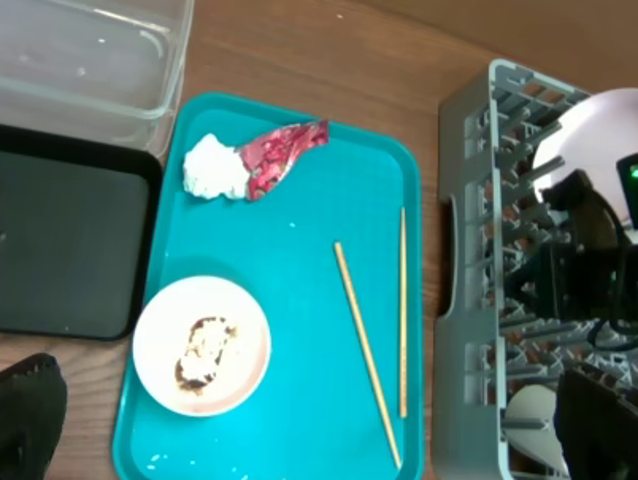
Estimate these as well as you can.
How wide is the white bowl at pixel [200, 296], so I know how far to open the claw (centimetres)?
12.3 cm.
Depth to the white bowl at pixel [200, 296], please. Give it in centimetres.
48.6 cm.
